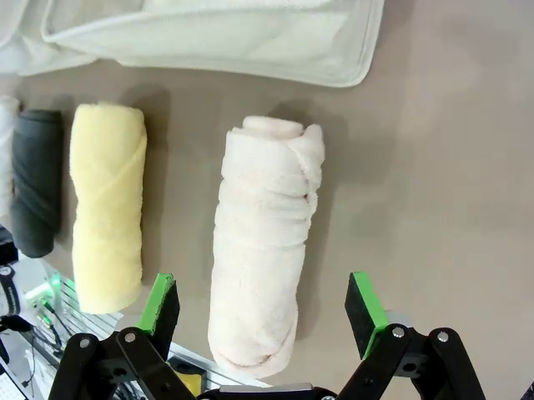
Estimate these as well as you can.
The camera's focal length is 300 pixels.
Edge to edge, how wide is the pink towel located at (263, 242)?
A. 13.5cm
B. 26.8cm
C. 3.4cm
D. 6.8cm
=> D.
